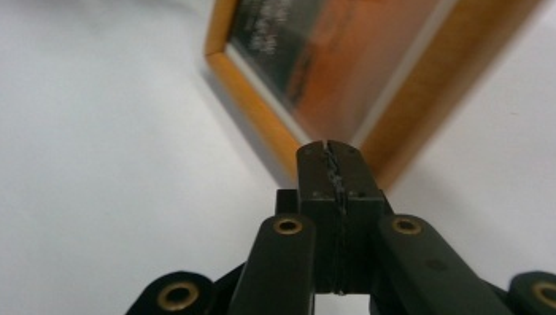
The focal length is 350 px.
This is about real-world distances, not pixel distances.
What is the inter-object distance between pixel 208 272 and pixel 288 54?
0.305 ft

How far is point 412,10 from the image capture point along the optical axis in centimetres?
9.9

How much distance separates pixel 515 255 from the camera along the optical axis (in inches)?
5.07

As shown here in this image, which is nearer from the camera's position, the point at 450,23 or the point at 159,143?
the point at 450,23

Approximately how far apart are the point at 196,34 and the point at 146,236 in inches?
5.24

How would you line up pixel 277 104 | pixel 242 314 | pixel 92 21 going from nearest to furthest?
pixel 242 314 < pixel 277 104 < pixel 92 21

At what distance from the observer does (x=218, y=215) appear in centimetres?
15.1

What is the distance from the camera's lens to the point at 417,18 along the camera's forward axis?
0.324 ft

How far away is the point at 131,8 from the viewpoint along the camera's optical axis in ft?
0.778

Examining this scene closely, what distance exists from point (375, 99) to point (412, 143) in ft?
0.065

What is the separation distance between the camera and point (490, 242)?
0.433 ft

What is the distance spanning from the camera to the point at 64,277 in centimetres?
13.9

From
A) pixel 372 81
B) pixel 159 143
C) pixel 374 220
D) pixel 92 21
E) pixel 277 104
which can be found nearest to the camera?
pixel 374 220

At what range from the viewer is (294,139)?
14.0cm

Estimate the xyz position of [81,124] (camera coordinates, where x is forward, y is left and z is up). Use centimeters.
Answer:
(18.3, 10.2, 1.7)

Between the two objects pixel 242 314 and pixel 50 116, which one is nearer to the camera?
pixel 242 314

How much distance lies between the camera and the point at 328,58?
127 millimetres

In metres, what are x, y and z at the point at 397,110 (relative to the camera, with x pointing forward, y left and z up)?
(0.112, -0.040, 0.015)

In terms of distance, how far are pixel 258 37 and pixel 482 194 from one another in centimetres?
12.0

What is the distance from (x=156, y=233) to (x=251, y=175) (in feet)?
0.155

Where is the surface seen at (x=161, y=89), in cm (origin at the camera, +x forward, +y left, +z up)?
(19.5, 6.5, 3.8)

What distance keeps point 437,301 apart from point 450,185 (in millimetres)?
110

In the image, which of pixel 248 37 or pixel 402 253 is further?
pixel 248 37
